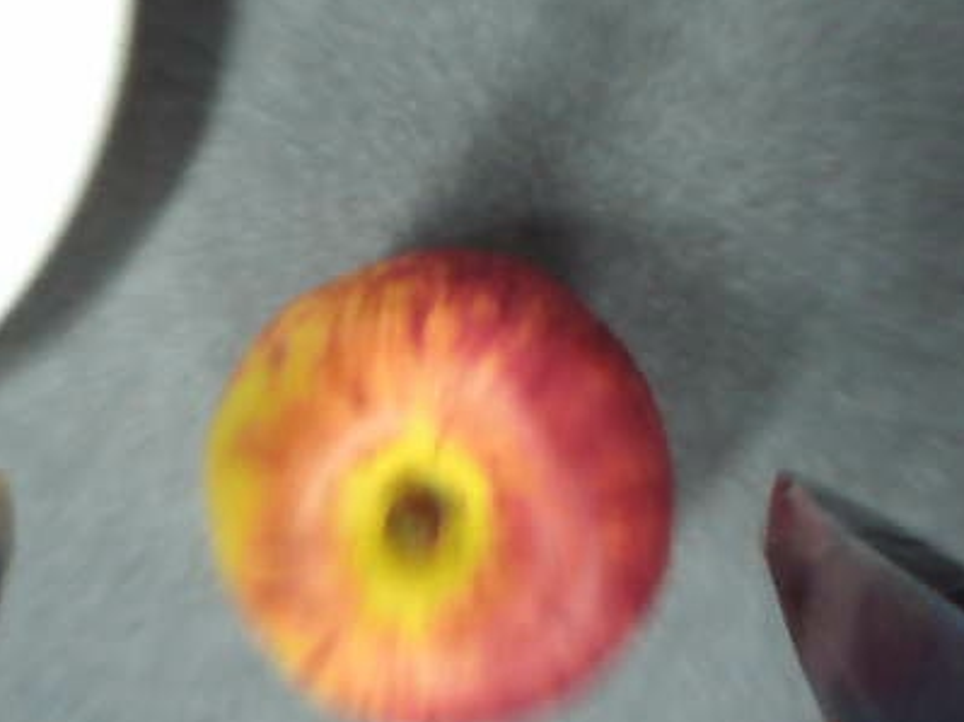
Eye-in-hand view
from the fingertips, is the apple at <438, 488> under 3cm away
Yes.
